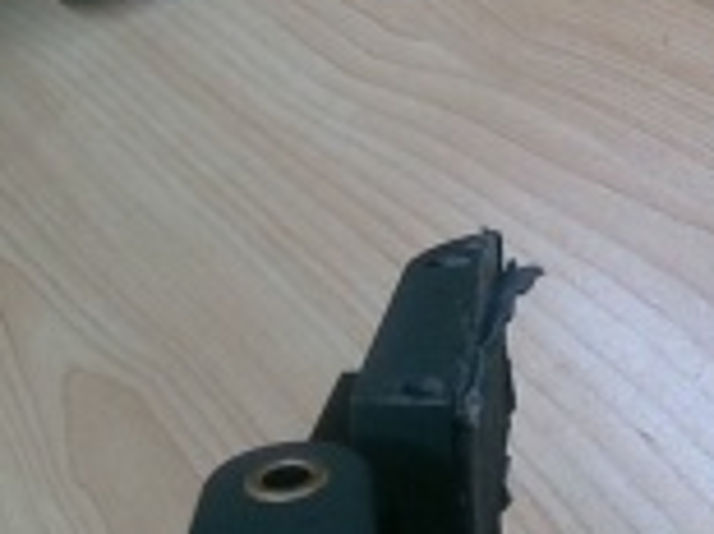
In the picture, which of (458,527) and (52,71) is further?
(52,71)

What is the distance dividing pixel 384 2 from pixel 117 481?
156 mm

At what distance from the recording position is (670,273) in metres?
0.207

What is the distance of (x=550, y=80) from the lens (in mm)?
257

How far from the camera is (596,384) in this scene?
7.88 inches

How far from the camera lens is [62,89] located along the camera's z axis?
1.167ft

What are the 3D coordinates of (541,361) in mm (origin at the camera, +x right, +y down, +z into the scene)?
(39, 20, 210)

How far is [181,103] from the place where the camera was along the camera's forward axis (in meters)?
0.322

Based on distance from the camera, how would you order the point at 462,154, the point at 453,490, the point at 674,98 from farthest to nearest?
the point at 462,154 → the point at 674,98 → the point at 453,490

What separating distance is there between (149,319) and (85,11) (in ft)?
0.510

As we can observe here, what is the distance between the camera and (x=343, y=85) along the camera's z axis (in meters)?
0.293

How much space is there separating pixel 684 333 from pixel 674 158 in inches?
1.89

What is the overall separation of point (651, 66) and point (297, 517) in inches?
8.01

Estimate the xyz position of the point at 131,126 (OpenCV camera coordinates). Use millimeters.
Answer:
(-66, -43, 326)

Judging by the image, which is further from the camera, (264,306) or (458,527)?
(264,306)

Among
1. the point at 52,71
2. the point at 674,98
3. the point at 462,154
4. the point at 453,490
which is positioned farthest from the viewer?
the point at 52,71

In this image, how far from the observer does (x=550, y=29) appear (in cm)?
26.8

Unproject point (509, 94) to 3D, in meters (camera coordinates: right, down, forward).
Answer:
(0.040, -0.045, 0.261)

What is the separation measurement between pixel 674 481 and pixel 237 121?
0.175 m

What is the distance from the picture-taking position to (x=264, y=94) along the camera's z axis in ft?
1.006

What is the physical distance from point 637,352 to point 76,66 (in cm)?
23.3

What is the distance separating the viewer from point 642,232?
8.53 inches

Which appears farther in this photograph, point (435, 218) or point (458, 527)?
point (435, 218)
